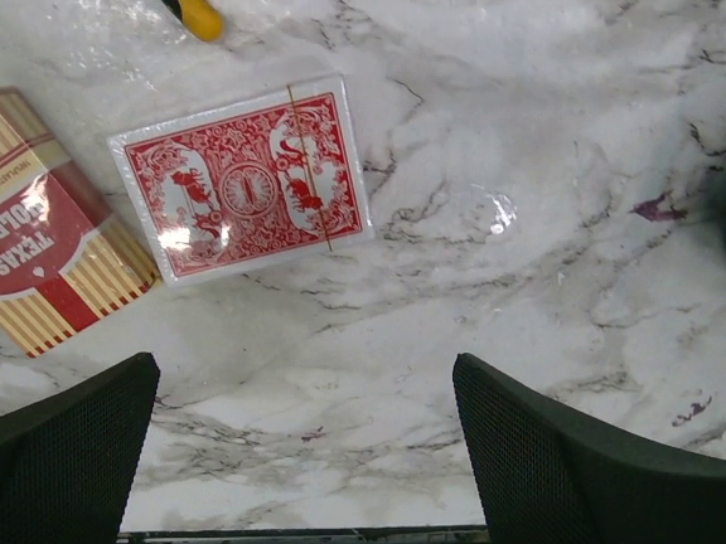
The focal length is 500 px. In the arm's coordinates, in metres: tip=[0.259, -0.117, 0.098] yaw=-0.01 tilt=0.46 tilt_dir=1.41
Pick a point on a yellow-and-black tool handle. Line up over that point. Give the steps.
Yellow-and-black tool handle: at (198, 18)
Spot straight below the gripper: (298, 266)
Gap right in the image ≈ -0.033 m
Gap up in the image ≈ 0.098 m
Image right, in the arm's axes = (cos(yaw), sin(yaw)) = (cos(-0.01), sin(-0.01)) = (1.000, -0.010)
Image up, in the arm's axes = (-sin(yaw), cos(yaw)) = (0.010, 1.000)
Move = gap right · image right + gap up · image up = -0.033 · (1.000, -0.010) + 0.098 · (0.010, 1.000) = (-0.032, 0.098) m
Target = tip + move = (0.259, -0.117) + (-0.032, 0.098) = (0.227, -0.019) m
Length of the move = √((-0.032)² + 0.098²) = 0.103 m
Lined up before the move (within 0.02 m)? 0.103 ≥ 0.02, so no
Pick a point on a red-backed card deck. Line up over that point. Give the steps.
Red-backed card deck: at (248, 185)
Spot straight below the gripper: (298, 266)
Gap right in the image ≈ -0.018 m
Gap up in the image ≈ 0.041 m
Image right, in the arm's axes = (cos(yaw), sin(yaw)) = (cos(-0.01), sin(-0.01)) = (1.000, -0.010)
Image up, in the arm's axes = (-sin(yaw), cos(yaw)) = (0.010, 1.000)
Move = gap right · image right + gap up · image up = -0.018 · (1.000, -0.010) + 0.041 · (0.010, 1.000) = (-0.018, 0.041) m
Target = tip + move = (0.259, -0.117) + (-0.018, 0.041) = (0.241, -0.076) m
Length of the move = √((-0.018)² + 0.041²) = 0.045 m
Lined up before the move (within 0.02 m)? 0.045 ≥ 0.02, so no
